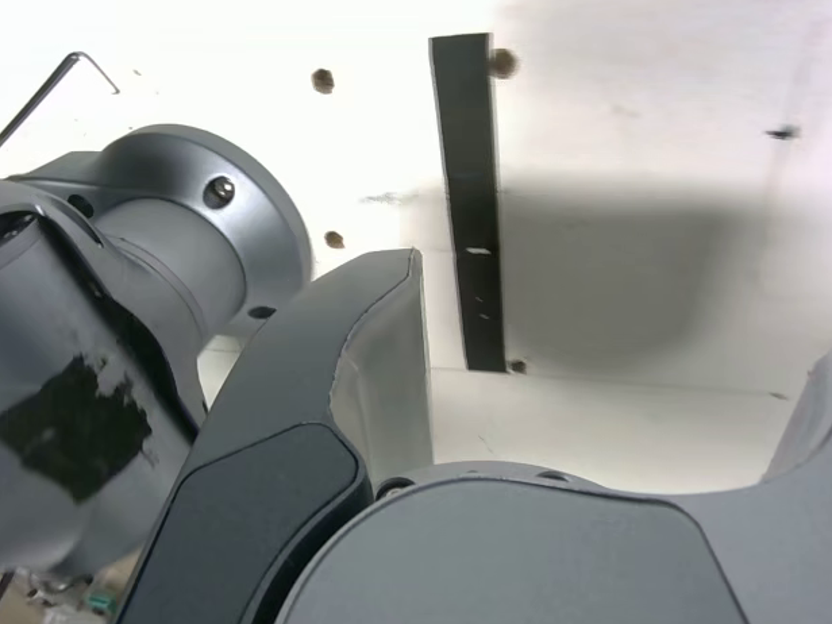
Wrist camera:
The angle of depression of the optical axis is 49°.
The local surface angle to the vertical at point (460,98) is 90°.
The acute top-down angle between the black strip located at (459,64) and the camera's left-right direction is 82°.
